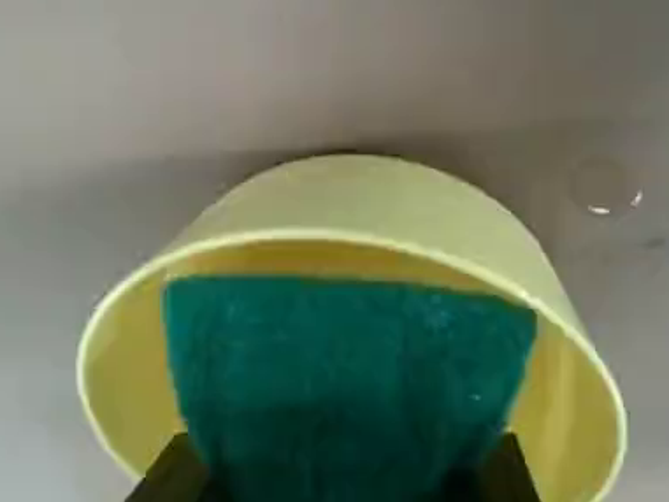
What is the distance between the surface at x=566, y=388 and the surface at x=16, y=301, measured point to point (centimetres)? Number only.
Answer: 15.8
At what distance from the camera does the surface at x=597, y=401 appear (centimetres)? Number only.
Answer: 13.7
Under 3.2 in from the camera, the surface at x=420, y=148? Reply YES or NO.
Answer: NO
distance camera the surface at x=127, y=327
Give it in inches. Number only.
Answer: 5.9
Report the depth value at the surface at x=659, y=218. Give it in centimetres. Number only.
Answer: 15.5
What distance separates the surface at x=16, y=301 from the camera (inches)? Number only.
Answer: 8.2
